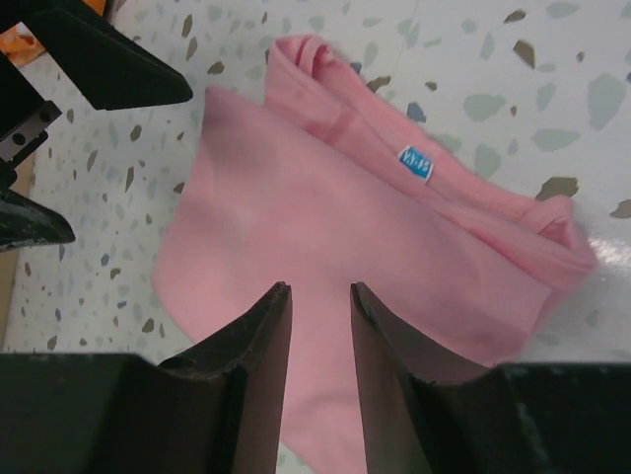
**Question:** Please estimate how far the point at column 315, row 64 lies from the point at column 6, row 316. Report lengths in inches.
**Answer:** 21.1 in

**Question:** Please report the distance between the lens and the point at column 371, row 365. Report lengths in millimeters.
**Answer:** 91 mm

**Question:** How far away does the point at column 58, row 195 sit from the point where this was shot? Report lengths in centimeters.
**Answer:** 45.4 cm

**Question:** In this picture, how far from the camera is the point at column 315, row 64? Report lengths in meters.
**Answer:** 0.259 m

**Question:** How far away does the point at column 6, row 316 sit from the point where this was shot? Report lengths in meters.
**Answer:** 0.514 m

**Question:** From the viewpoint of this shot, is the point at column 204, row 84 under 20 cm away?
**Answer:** Nope

